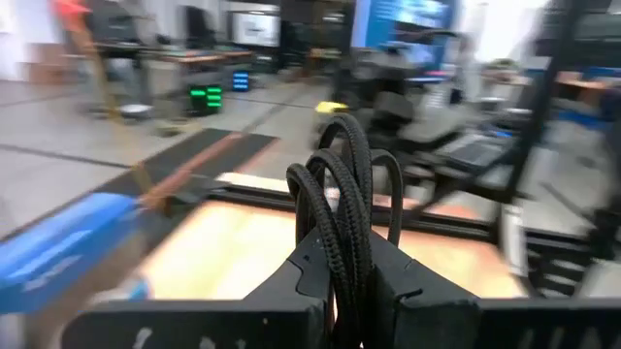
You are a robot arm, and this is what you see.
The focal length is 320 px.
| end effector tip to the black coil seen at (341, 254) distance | 3.4 centimetres |
